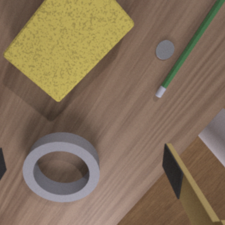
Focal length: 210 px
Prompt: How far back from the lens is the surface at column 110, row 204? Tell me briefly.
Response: I'd say 34.4 centimeters.

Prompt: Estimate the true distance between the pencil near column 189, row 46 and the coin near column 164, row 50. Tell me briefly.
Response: They're about 2.7 centimeters apart.

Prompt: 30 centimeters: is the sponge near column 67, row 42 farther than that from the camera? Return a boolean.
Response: False

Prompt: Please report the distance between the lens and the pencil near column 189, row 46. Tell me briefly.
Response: I'd estimate 23.9 centimeters.

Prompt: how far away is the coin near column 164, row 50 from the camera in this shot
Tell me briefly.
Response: Somewhere near 24.4 centimeters.

